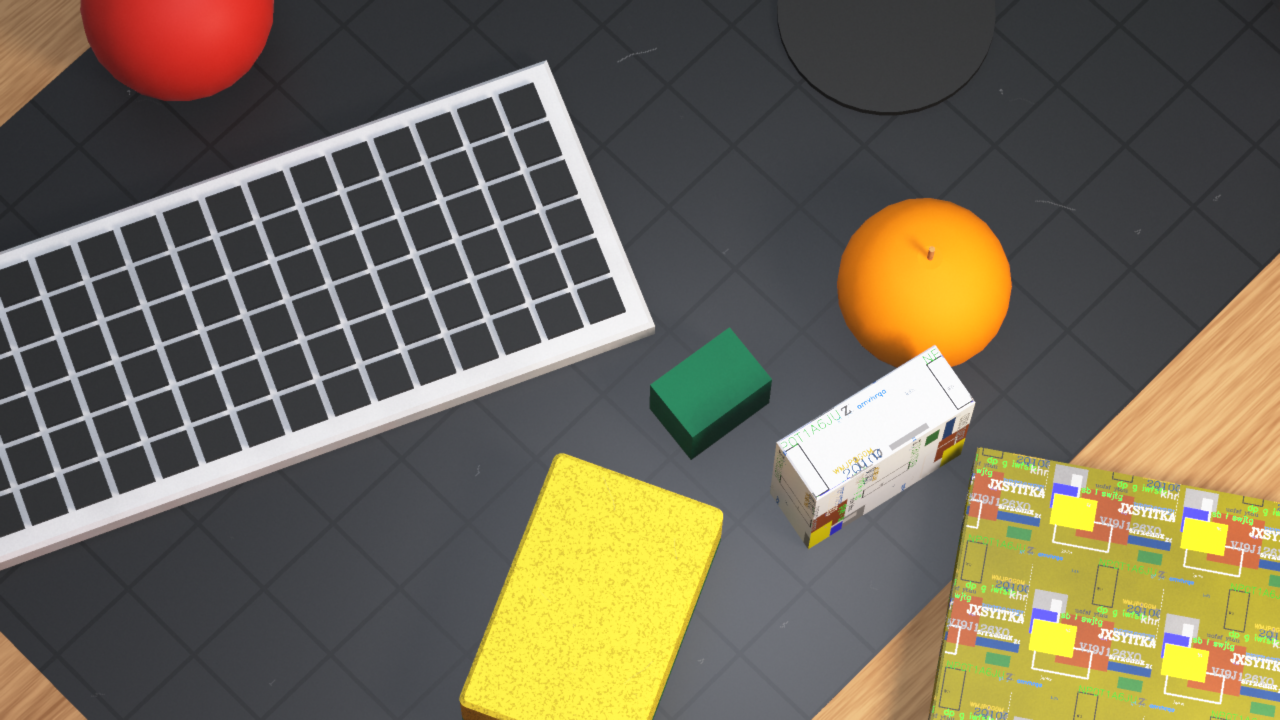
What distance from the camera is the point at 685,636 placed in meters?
1.666

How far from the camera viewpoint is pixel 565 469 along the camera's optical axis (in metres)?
1.651

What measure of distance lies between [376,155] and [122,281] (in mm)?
121

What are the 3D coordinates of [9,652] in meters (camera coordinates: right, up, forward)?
(-0.260, -0.121, 1.662)

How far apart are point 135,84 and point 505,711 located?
1.030 ft

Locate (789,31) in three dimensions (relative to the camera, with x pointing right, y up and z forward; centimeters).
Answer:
(6.5, 14.3, 174.9)

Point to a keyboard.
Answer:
(300,308)

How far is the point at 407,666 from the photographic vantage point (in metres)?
1.661

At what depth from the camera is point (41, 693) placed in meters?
1.657

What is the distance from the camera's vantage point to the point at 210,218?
1709mm

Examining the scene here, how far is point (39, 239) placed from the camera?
1.706 meters

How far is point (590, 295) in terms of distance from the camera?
1.696 m

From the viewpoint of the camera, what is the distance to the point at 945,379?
162.7 centimetres

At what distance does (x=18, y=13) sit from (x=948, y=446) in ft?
1.473

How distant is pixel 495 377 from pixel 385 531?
0.079 m

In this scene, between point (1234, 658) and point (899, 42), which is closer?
point (1234, 658)
